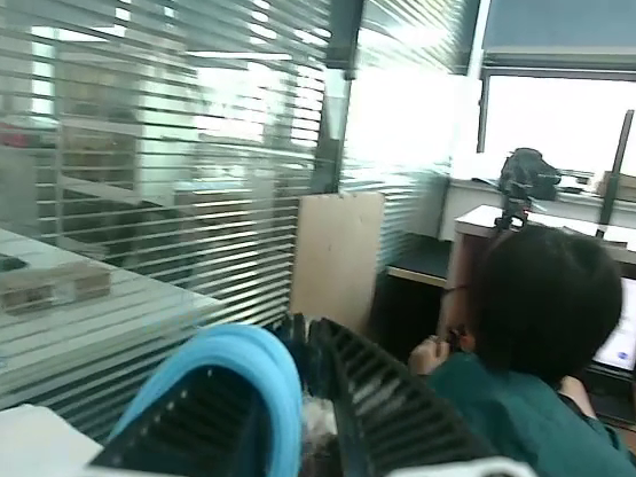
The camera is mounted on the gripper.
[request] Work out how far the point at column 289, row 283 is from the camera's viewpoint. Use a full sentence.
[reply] The photo places the point at column 289, row 283 at a depth of 1.22 m.
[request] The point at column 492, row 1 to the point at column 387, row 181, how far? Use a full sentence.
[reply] The distance separating the point at column 492, row 1 and the point at column 387, row 181 is roughly 0.97 m.
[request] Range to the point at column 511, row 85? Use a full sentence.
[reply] The camera sees the point at column 511, row 85 at a depth of 2.04 m.
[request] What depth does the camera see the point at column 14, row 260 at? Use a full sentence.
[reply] The range from the camera to the point at column 14, row 260 is 0.71 m.
